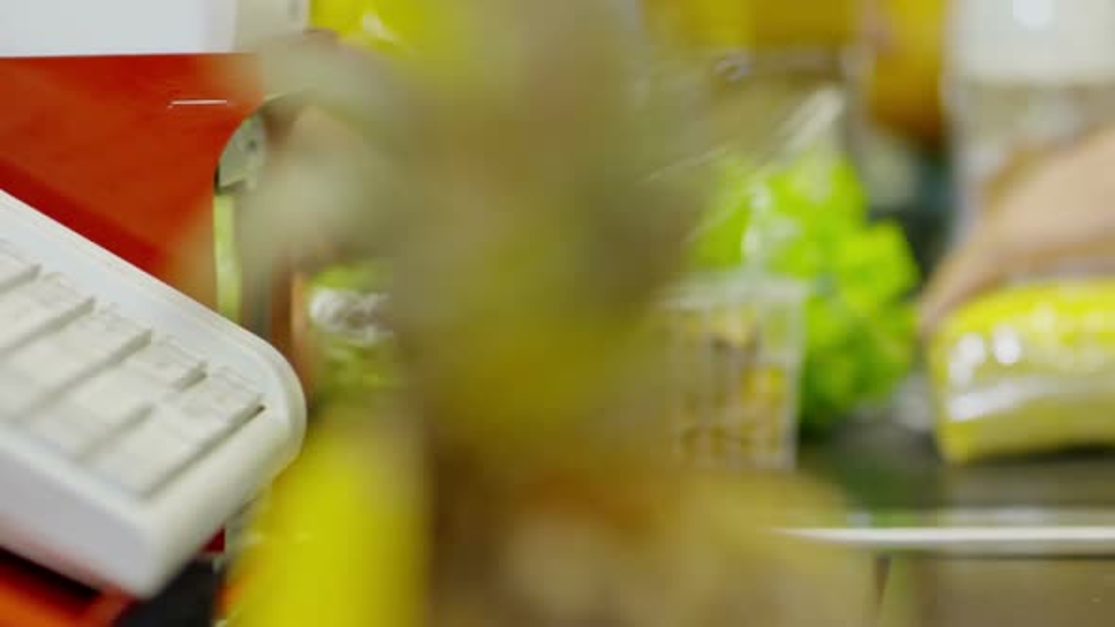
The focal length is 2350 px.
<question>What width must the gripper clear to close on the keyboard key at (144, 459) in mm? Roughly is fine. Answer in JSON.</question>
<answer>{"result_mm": 19}</answer>
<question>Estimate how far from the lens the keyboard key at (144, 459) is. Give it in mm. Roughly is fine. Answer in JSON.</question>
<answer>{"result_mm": 650}</answer>
